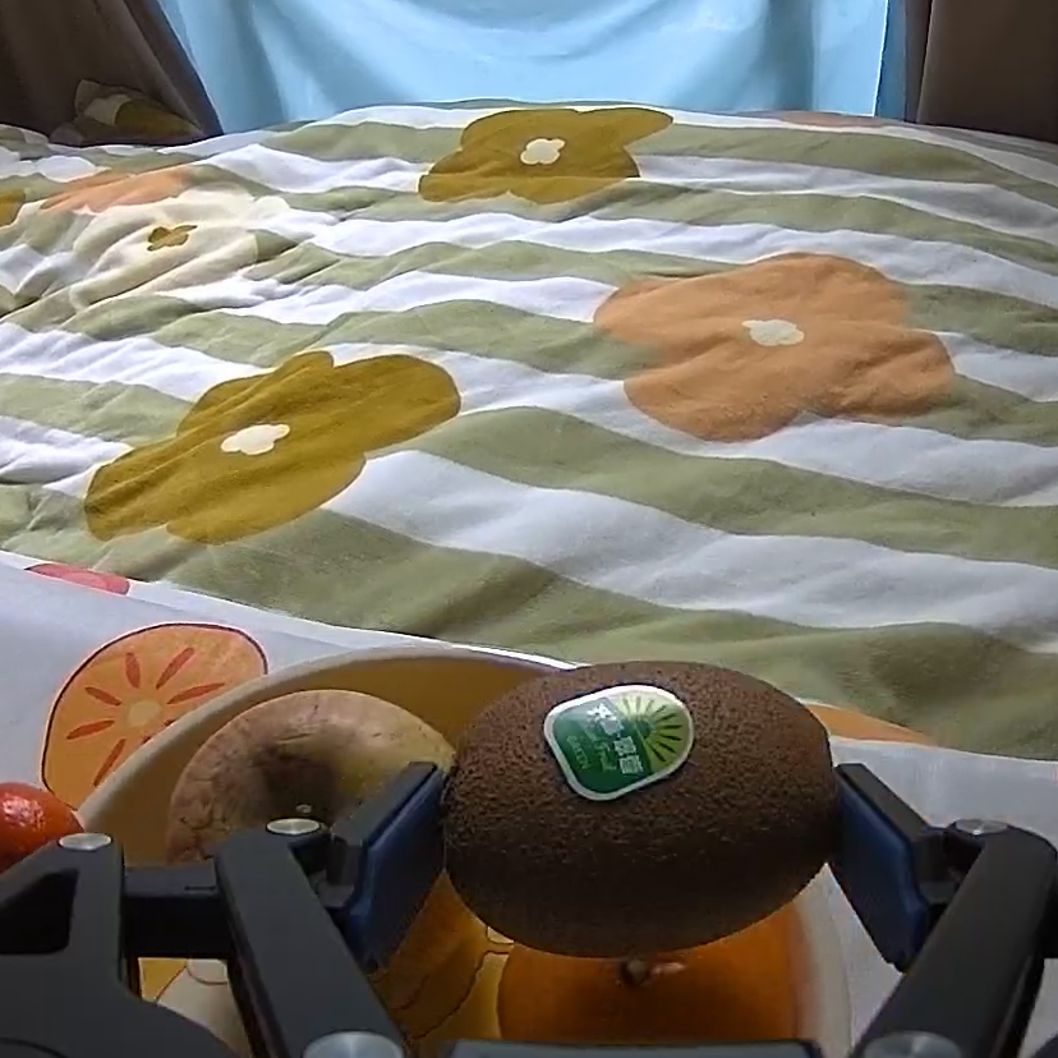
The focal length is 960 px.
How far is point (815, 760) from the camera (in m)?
0.125
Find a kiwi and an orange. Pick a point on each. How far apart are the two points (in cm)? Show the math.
Kiwi: pixel (690, 856), depth ~ 11.5 cm
Orange: pixel (157, 672), depth ~ 29.4 cm
Offset in the image plane ~ 16.7 cm
Depth offset = 29.4 - 11.5 = 17.9 cm
Straight-line distance = sqrt(offset in the image plane**2 + depth offset**2) = sqrt(16.7**2 + 17.9**2) = 24.5 cm
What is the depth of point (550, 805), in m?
0.116
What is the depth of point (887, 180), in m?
0.911
